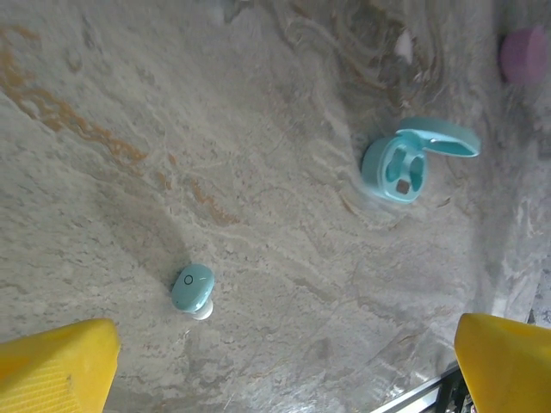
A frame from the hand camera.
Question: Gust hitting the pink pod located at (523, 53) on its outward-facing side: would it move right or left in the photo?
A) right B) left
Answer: B

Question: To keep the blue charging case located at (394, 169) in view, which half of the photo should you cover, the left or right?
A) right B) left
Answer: B

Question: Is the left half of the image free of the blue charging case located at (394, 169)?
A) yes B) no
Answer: A

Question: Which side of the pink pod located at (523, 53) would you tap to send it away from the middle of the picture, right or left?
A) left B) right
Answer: A

